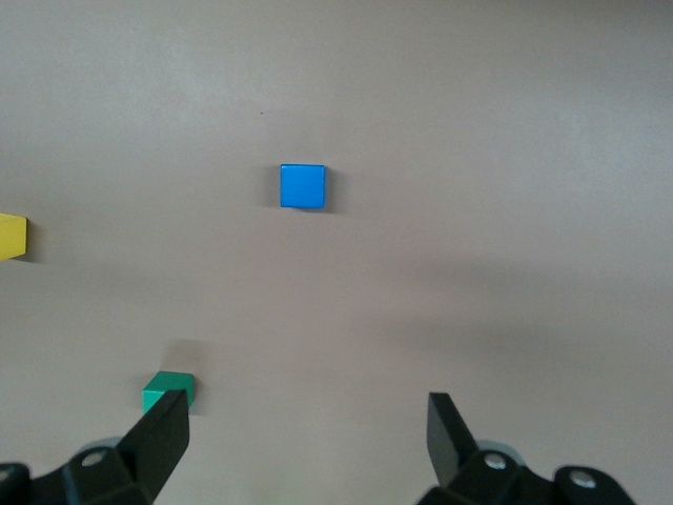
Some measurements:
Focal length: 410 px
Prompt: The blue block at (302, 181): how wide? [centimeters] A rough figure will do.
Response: 5 centimeters

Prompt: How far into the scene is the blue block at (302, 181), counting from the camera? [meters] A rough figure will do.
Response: 0.46 meters

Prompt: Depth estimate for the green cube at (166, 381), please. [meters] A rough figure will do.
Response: 0.56 meters

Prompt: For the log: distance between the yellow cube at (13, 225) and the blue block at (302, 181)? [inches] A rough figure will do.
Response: 15 inches

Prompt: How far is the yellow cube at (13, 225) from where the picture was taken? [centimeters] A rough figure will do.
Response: 51 centimeters

